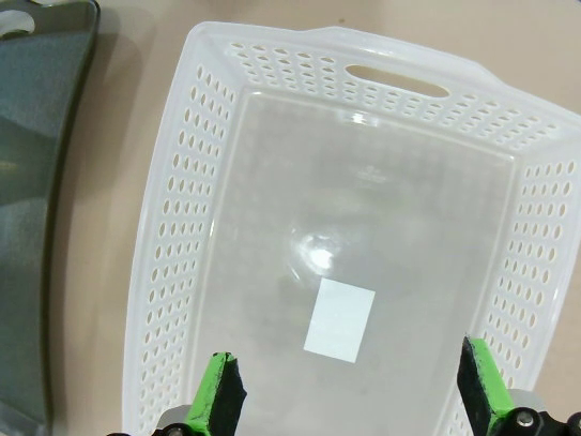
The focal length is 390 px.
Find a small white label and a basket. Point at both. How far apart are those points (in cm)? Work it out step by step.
Small white label: pixel (343, 304), depth ~ 25.3 cm
Basket: pixel (360, 204), depth ~ 24.4 cm
Difference in the image plane ~ 6.5 cm
Depth difference = 25.3 - 24.4 = 0.9 cm
Straight-line distance = sqrt(difference in the image plane**2 + depth difference**2) = sqrt(6.5**2 + 0.9**2) = 6.6 cm
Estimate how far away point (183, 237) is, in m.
0.213
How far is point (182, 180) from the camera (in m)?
0.195
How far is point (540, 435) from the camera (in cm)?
8.3
